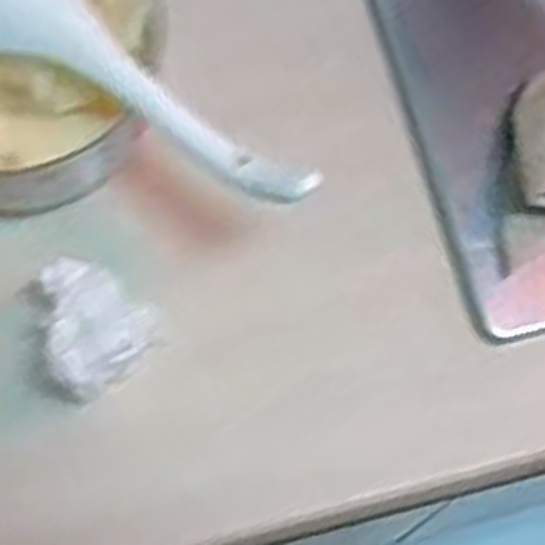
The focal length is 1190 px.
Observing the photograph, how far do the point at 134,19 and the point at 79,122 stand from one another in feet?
0.187

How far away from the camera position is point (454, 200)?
600 millimetres

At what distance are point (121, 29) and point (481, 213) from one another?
0.644 ft

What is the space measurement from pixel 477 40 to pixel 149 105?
200 millimetres

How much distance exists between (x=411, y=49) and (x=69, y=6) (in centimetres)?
19.3

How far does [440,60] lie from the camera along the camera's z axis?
25.11 inches

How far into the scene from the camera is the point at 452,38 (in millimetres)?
639

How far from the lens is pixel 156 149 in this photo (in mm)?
589

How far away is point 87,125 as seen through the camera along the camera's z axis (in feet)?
1.860

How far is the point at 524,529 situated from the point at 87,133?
0.808 meters

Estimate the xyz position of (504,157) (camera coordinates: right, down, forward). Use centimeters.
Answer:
(11.5, -5.6, 59.9)

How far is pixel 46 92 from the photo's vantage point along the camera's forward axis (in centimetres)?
56.2

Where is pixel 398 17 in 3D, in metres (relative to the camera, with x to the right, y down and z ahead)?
(0.066, -0.134, 0.646)

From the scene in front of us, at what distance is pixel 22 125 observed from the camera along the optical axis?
1.844 ft

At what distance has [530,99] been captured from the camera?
58.7 cm

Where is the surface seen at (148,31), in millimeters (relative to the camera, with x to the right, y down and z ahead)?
(-59, -115, 582)

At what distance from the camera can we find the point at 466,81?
0.633 m
